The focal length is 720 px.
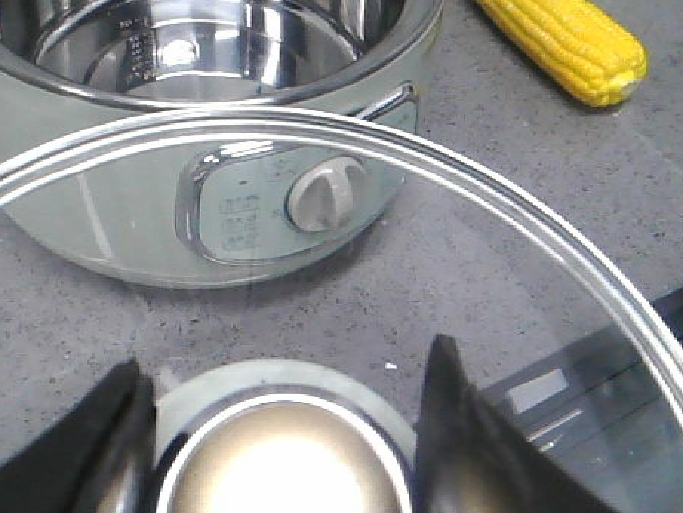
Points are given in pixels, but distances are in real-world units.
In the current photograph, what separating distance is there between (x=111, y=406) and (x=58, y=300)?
0.290 meters

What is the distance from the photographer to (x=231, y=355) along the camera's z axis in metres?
0.357

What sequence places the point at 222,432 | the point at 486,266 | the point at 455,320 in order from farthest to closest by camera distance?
the point at 486,266, the point at 455,320, the point at 222,432

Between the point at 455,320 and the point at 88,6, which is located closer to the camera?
the point at 455,320

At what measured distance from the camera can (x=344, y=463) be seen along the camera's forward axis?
10.9cm

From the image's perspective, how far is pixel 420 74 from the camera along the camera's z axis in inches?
12.79

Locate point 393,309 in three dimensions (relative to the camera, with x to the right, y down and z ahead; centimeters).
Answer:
(2.7, 2.8, 38.5)

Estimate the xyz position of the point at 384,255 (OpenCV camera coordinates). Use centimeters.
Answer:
(2.4, 0.0, 40.6)

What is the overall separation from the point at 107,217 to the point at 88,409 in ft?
0.755

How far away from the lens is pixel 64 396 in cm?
33.4

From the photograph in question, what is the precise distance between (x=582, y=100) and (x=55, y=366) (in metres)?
0.365

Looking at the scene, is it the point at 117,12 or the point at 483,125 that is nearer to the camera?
the point at 117,12

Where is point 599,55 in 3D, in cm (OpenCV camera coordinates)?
(16.5, -12.9, 47.9)

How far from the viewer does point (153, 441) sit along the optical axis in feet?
0.367

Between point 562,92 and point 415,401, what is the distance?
267 mm

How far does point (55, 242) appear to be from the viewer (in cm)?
33.9

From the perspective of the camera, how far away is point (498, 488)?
9.0 cm

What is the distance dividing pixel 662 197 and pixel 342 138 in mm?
315

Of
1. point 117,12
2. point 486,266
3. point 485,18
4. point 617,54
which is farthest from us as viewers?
point 485,18

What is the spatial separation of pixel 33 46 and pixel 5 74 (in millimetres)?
135

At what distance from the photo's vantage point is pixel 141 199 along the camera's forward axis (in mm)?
302

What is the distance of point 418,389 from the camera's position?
35.6 centimetres
